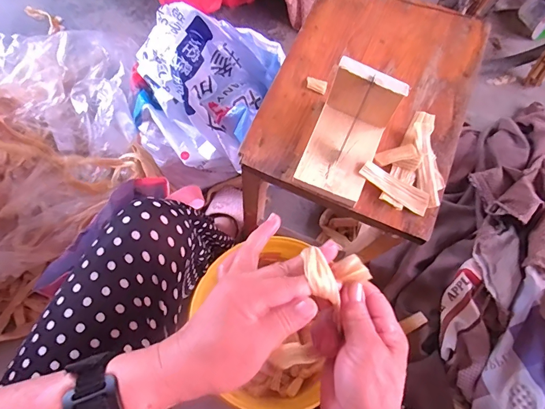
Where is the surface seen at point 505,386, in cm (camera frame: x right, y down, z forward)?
(37.1, 29.0, 60.1)

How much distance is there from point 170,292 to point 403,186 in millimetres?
277

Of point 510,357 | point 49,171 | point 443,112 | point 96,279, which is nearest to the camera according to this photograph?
point 96,279

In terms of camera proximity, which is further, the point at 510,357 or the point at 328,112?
the point at 510,357

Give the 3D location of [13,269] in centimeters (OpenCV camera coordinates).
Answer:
(-46.1, 11.6, 67.2)

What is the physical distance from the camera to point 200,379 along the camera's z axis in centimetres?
25.9

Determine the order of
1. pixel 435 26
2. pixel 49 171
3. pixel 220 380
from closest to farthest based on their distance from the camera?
pixel 220 380
pixel 435 26
pixel 49 171

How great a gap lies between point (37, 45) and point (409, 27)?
0.764 metres

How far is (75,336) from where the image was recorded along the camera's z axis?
334 mm

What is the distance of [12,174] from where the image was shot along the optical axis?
73.4 centimetres

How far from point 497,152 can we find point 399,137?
40.5 centimetres

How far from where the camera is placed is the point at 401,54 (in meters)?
0.498

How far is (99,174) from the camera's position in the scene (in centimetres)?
76.1

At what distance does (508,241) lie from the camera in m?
0.641

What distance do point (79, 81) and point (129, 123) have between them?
0.170m

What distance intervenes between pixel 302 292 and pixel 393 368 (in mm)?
84

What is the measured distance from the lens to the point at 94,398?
251 mm

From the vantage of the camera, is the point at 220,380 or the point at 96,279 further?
the point at 96,279

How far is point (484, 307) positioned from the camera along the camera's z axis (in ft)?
2.020

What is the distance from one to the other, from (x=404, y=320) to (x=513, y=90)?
71.5 centimetres

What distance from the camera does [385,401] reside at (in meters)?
0.263

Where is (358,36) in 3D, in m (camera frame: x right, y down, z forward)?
(0.114, -0.224, 0.502)

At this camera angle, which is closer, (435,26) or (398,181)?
(398,181)
